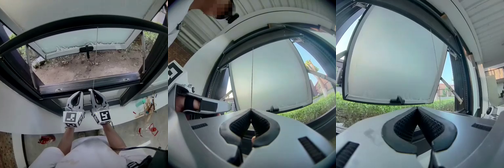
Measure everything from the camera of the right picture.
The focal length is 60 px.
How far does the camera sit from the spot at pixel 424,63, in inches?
20.7
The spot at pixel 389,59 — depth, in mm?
362
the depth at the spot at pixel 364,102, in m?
0.326
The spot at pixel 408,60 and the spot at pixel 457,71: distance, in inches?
17.1
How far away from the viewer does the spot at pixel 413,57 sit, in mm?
455
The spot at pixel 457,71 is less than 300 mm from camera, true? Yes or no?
No
